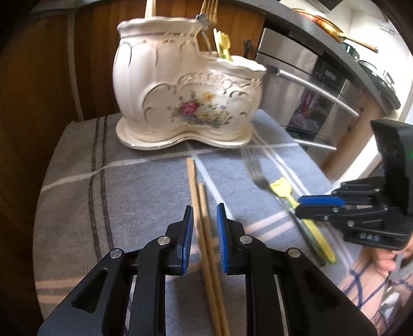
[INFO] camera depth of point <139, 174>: 16.7 cm
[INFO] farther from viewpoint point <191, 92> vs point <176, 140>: point <176, 140>
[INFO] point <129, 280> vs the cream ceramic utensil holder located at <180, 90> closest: point <129, 280>
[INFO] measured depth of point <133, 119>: 14.9 cm
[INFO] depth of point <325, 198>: 14.2 cm
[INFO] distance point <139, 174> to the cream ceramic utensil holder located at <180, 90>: 9.9 cm
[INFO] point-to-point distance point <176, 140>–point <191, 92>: 6.0 cm
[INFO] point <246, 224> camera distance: 15.1 cm
